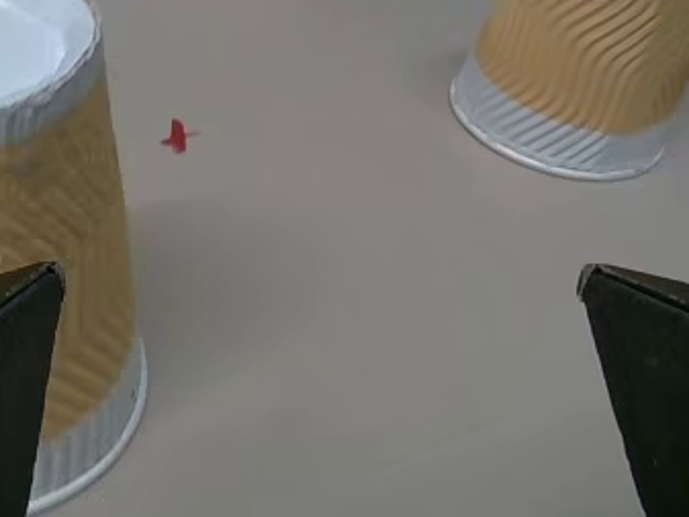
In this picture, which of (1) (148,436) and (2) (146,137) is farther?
(2) (146,137)

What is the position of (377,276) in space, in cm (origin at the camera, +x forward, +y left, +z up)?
(21.9, -0.8, -0.5)

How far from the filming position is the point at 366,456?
179 mm

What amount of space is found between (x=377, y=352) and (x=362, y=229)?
0.044 metres

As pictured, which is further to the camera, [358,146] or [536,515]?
[358,146]

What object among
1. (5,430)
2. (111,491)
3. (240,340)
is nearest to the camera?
(5,430)

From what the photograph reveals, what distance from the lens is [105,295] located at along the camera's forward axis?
148 millimetres

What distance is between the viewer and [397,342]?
20.4 centimetres

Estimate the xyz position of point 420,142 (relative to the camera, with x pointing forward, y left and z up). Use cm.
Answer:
(26.7, -2.4, 3.8)

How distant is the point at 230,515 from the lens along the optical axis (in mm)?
163

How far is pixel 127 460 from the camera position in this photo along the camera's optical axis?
16.6 centimetres

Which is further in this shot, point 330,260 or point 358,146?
point 358,146

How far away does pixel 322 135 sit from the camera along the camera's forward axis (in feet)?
0.847

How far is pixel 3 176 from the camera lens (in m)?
0.116

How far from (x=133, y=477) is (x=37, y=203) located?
0.067 m

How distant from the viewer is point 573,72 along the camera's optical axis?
0.249 m

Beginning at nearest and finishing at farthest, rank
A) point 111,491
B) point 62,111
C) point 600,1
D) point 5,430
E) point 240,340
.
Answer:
1. point 5,430
2. point 62,111
3. point 111,491
4. point 240,340
5. point 600,1

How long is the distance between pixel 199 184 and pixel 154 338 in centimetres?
5.6

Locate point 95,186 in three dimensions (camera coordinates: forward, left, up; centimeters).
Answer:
(13.6, 4.3, 1.2)

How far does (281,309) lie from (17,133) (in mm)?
99

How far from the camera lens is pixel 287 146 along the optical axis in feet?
0.823

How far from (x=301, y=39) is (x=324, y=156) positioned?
0.225 ft
